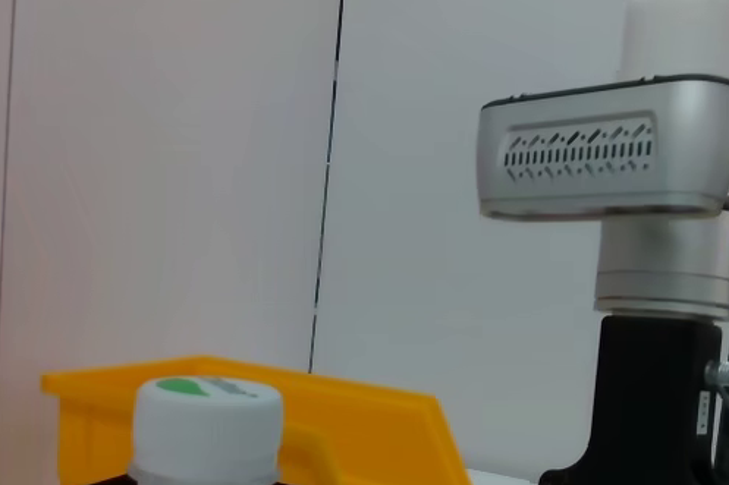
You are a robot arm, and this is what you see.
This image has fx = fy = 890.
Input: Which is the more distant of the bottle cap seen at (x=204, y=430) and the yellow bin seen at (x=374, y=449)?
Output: The yellow bin
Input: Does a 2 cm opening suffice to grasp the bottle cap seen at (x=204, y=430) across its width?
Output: No
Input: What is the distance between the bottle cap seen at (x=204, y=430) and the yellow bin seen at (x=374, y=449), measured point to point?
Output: Around 36.9 cm
